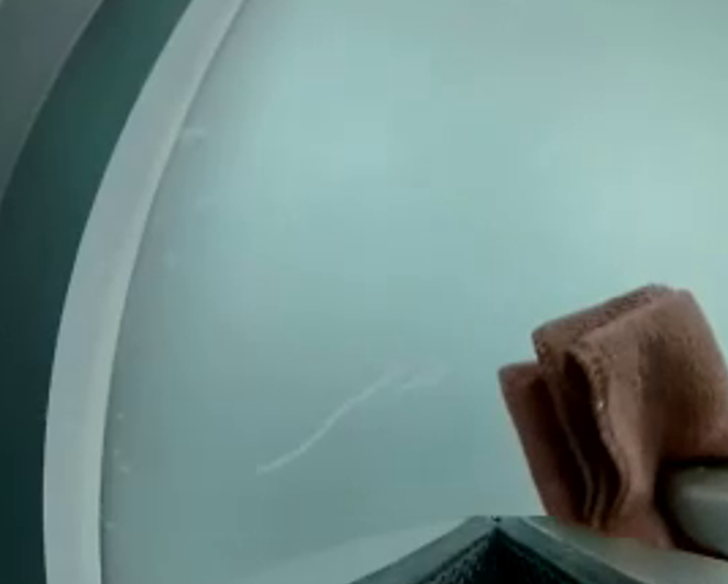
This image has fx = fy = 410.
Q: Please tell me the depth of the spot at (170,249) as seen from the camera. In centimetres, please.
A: 26.9 centimetres
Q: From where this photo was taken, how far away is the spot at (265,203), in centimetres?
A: 27.7 centimetres
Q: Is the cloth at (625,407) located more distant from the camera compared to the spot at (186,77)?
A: no
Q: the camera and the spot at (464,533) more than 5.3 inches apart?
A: no
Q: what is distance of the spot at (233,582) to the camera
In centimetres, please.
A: 22.9 centimetres
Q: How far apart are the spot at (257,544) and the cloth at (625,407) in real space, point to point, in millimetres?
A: 232 millimetres
